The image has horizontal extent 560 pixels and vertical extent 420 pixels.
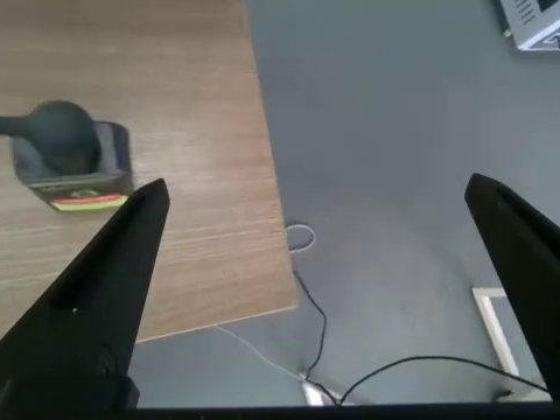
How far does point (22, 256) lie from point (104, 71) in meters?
0.167

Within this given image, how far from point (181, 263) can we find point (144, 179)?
0.262ft

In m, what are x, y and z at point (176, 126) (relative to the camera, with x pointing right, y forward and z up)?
(-0.095, 0.353, 0.077)

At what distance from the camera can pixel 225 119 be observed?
1.216ft

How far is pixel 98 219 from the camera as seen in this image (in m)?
0.318

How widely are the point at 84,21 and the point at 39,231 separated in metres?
0.186

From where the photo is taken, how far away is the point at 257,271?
35.9cm

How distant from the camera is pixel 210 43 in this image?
0.377 metres

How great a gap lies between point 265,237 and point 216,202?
0.057 meters

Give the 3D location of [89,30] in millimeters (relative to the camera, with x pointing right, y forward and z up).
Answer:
(-167, 335, 157)

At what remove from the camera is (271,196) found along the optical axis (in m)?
0.375

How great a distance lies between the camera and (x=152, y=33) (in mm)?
357

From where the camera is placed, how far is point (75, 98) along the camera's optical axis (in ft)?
1.062

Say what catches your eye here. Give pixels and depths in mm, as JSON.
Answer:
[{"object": "dark bottle", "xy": [63, 158], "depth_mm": 202}]

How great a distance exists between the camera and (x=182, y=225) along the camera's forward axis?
341mm
